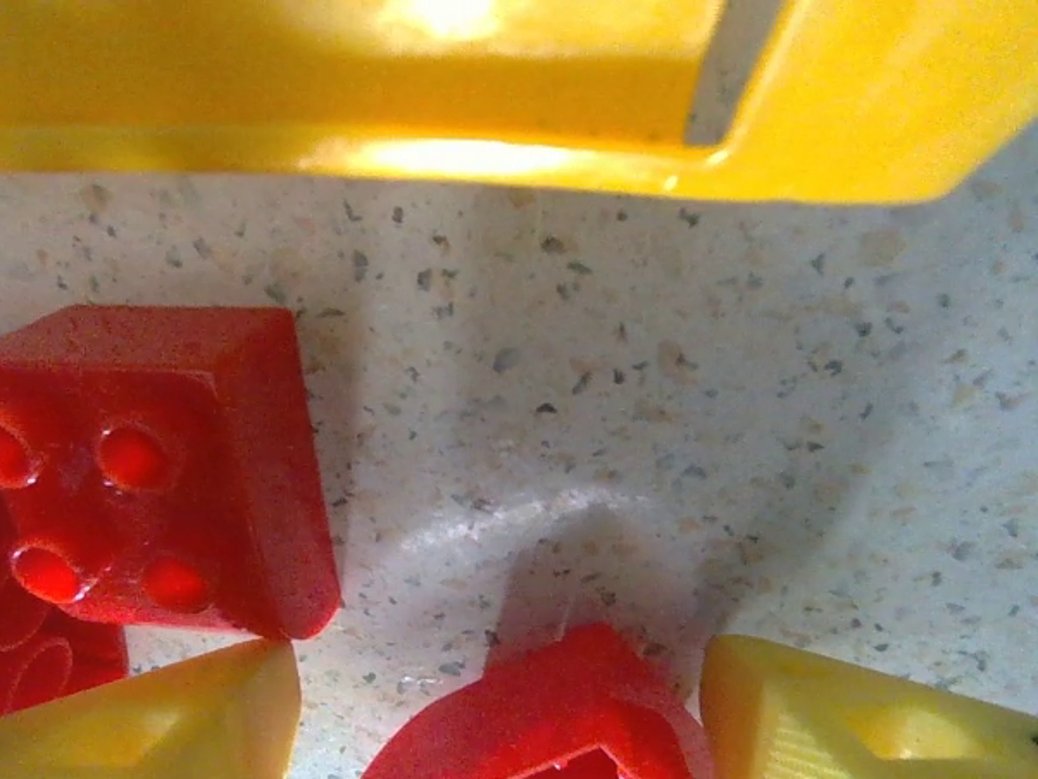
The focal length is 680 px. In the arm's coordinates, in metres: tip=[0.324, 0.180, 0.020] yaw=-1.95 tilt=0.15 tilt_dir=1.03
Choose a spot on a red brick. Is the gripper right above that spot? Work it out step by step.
Red brick: at (530, 759)
Where the gripper would land: (498, 671)
Error right in the image: about 0.006 m
Error up in the image: about -0.002 m
Image right, in the arm's axes = (cos(yaw), sin(yaw)) = (cos(-1.95), sin(-1.95)) = (-0.370, -0.929)
Image up, in the arm's axes = (-sin(yaw), cos(yaw)) = (0.929, -0.370)
Move = error right * image right + error up * image up = 0.006 * (-0.370, -0.929) + (-0.002) * (0.929, -0.370) = (-0.004, -0.005) m
New position = tip + move = (0.324, 0.180) + (-0.004, -0.005) = (0.320, 0.175) m
Length of the move = sqrt((-0.004)^2 + (-0.005)^2) = 0.006 m
Lined up (within 0.02 m)? 0.006 < 0.02, so yes
